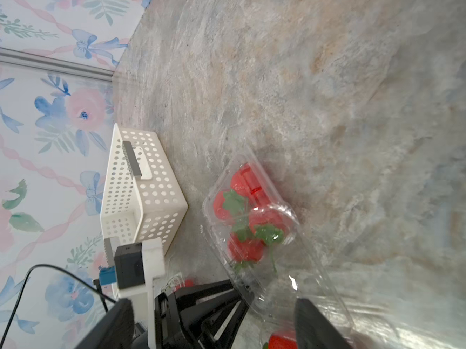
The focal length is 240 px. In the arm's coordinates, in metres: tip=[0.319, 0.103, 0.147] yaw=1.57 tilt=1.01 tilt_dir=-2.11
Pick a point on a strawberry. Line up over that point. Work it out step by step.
Strawberry: at (282, 348)
Spot straight below the gripper: (369, 248)
Offset right in the image ~ -0.055 m
Offset up in the image ~ -0.090 m
Image right, in the arm's axes = (cos(yaw), sin(yaw)) = (cos(1.57), sin(1.57)) = (0.001, 1.000)
Image up, in the arm's axes = (-sin(yaw), cos(yaw)) = (-1.000, 0.001)
Move = offset right * image right + offset up * image up = -0.055 * (0.001, 1.000) + (-0.090) * (-1.000, 0.001) = (0.090, -0.055) m
Target = tip + move = (0.319, 0.103) + (0.090, -0.055) = (0.409, 0.048) m
Distance to move = sqrt(0.090**2 + (-0.055)**2) = 0.105 m
Lined up to begin with (within 0.02 m)? 0.105 >= 0.02, so no
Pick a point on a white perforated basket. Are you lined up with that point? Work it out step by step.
White perforated basket: at (144, 206)
Spot straight below the gripper: (369, 248)
Offset right in the image ~ -0.270 m
Offset up in the image ~ 0.006 m
Image right, in the arm's axes = (cos(yaw), sin(yaw)) = (cos(1.57), sin(1.57)) = (0.001, 1.000)
Image up, in the arm's axes = (-sin(yaw), cos(yaw)) = (-1.000, 0.001)
Move = offset right * image right + offset up * image up = -0.270 * (0.001, 1.000) + 0.006 * (-1.000, 0.001) = (-0.006, -0.270) m
Target = tip + move = (0.319, 0.103) + (-0.006, -0.270) = (0.313, -0.167) m
Distance to move = sqrt((-0.006)**2 + (-0.270)**2) = 0.270 m
Lined up (within 0.02 m)? 0.270 >= 0.02, so no
